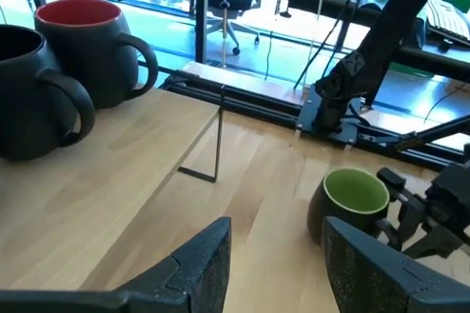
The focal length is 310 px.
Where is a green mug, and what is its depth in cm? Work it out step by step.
Pixel: (351, 198)
Opposite edges: (309, 204), (387, 210)
Size in pixels = sqrt((387 - 309)^2 + (210 - 204)^2) = 78 px
True size: about 10.3 cm
Depth = focal length * true size / size in pixels = 310 * 10.3 / 78 = 40.9 cm
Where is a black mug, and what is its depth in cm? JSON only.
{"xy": [12, 95], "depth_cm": 25.1}
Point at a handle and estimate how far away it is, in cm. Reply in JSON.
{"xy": [48, 76], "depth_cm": 26.1}
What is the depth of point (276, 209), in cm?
50.4
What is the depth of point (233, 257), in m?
0.433
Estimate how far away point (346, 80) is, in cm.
55.3
